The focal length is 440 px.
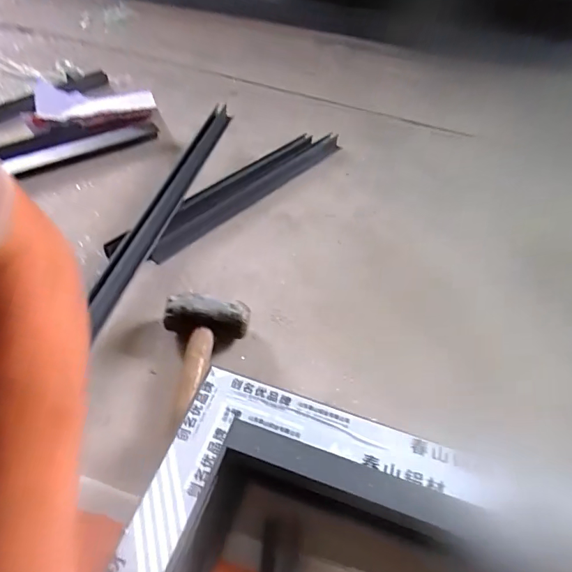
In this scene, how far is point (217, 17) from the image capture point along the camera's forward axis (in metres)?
1.282

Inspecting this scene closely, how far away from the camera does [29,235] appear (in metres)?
0.256

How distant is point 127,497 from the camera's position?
1.395ft

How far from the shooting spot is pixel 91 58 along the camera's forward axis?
1.099 metres

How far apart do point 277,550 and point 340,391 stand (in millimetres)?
179

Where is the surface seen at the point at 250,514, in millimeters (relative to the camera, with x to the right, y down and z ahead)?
(-33, 215, 415)

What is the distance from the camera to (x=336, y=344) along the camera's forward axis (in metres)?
0.556

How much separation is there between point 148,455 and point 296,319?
238mm

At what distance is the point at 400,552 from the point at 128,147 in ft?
2.472

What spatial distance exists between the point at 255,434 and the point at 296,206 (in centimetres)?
41.6

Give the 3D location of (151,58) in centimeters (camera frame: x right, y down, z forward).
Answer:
(-34.0, -57.6, 111.4)

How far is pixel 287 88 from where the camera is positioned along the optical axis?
1016 millimetres

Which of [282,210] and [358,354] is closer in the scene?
[358,354]

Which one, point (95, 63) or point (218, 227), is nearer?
point (218, 227)

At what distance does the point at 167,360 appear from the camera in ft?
1.718

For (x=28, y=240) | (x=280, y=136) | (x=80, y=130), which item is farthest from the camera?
(x=280, y=136)

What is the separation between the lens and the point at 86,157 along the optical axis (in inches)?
30.86

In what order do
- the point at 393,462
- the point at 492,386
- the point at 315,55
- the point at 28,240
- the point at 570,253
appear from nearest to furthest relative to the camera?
the point at 28,240
the point at 393,462
the point at 492,386
the point at 570,253
the point at 315,55

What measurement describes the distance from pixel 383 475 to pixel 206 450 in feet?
0.510

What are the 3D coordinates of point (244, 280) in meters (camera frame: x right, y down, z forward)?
(-0.059, -0.008, 0.624)

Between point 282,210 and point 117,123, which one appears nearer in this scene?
point 282,210

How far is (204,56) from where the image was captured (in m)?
1.064

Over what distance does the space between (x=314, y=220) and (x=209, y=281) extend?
189mm
